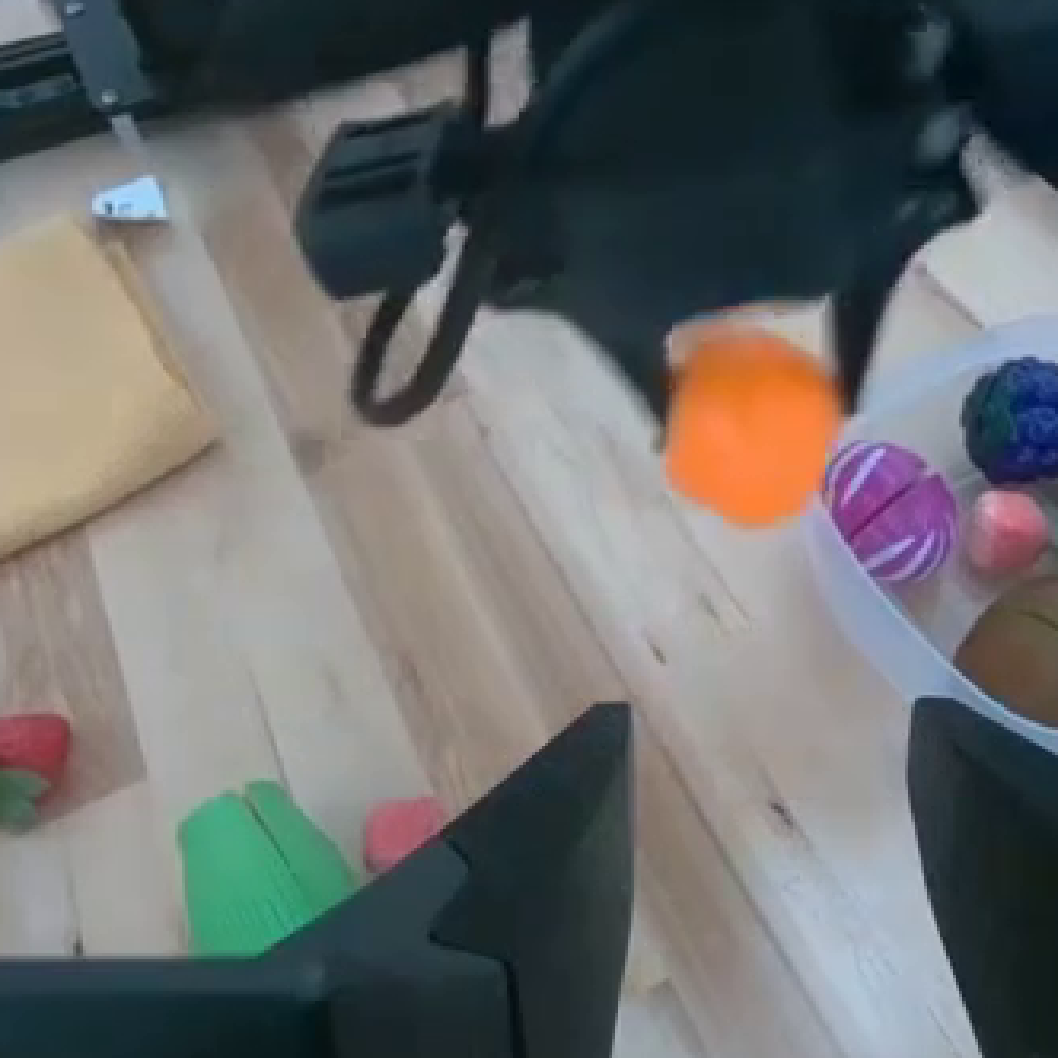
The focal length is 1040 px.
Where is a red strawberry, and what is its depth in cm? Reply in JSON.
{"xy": [11, 756], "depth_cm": 34.2}
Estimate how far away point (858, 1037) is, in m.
0.314
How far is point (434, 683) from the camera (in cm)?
38.4
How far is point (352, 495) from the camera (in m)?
0.434
